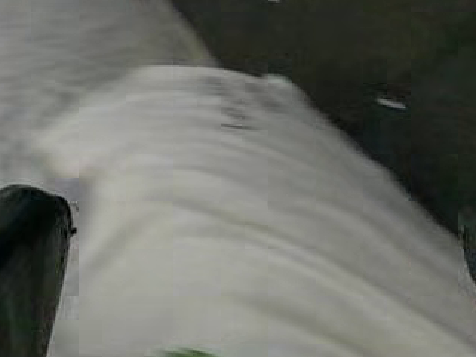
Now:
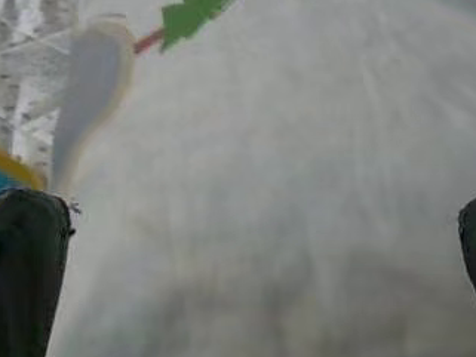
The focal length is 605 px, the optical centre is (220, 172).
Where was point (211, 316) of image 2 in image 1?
out of view
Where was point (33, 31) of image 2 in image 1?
hidden
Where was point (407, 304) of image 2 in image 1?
out of view
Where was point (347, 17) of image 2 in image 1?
out of view
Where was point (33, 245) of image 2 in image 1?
on the gripper
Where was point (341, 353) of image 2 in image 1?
out of view
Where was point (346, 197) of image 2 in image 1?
out of view
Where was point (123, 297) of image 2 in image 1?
out of view
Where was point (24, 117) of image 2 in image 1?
out of view
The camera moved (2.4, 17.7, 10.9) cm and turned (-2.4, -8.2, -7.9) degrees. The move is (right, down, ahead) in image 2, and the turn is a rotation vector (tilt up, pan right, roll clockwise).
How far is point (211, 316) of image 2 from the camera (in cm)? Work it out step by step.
Same point in image 1: out of view, so can't triangulate
Depth ≈ 18.6 cm
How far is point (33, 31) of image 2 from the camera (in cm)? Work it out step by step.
Same point in image 1: hidden, so can't triangulate
Depth ≈ 55.4 cm
